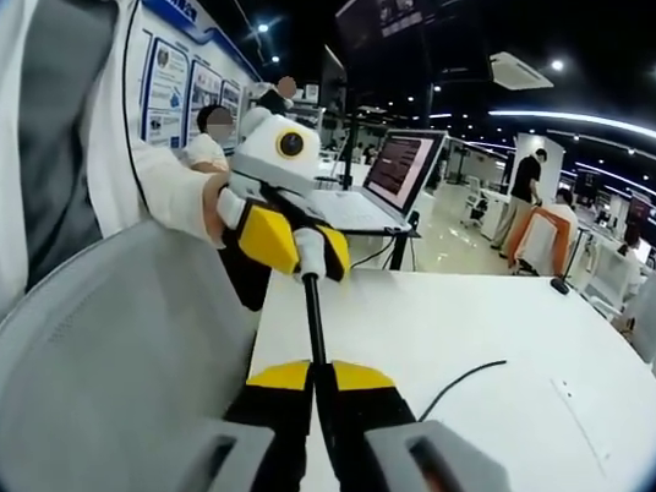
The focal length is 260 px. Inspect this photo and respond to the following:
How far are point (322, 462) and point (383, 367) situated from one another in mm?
192

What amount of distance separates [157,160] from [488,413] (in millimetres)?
591

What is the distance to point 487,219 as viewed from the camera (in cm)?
345.0

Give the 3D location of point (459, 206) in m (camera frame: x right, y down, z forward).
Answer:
(2.593, -0.784, 4.574)

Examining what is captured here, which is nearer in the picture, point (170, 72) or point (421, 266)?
point (170, 72)

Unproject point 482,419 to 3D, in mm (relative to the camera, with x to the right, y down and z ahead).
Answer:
(237, 263, 273)

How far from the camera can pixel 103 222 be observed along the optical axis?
192mm

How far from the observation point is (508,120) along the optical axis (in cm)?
413.3

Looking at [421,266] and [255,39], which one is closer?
[421,266]

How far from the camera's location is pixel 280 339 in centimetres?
41.5

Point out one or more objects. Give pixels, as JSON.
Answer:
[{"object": "cable", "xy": [313, 321]}]

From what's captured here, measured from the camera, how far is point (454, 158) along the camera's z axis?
4.66m

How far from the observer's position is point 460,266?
2.51m

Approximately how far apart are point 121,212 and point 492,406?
581 mm

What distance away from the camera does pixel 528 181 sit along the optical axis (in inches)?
95.33

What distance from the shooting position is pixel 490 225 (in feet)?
11.07

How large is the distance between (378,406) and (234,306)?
1.187ft

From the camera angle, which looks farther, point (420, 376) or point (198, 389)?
point (420, 376)
